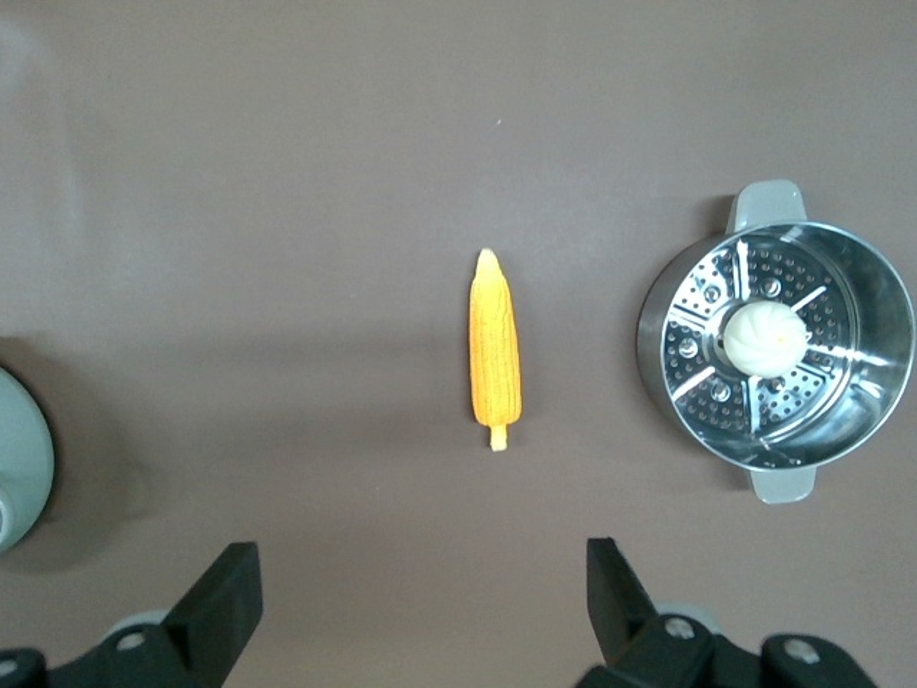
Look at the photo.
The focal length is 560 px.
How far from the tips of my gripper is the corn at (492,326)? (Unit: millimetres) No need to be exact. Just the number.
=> 391
